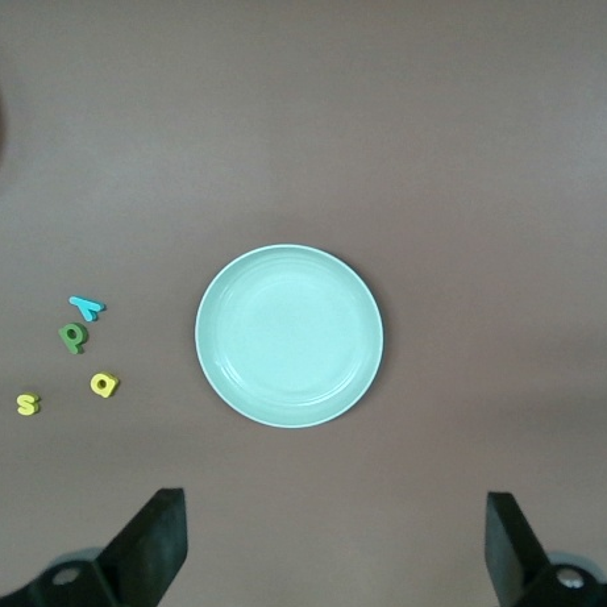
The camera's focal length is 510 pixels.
**From this photo, how wide is the blue plate in centimetres?**
19.7

